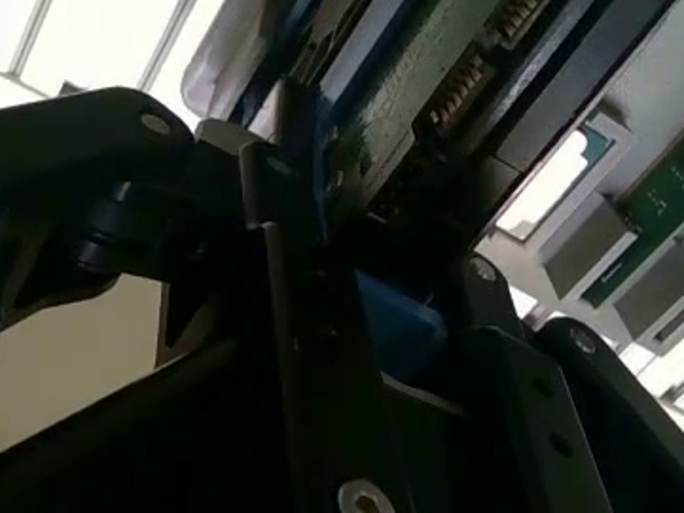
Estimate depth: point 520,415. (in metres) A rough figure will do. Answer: 0.09 m
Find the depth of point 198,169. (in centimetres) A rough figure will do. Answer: 11 cm
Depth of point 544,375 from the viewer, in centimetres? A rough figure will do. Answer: 10 cm
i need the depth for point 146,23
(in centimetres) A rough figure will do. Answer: 23 cm
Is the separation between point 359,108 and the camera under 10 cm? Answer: No
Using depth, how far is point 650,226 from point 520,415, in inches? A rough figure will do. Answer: 7 in
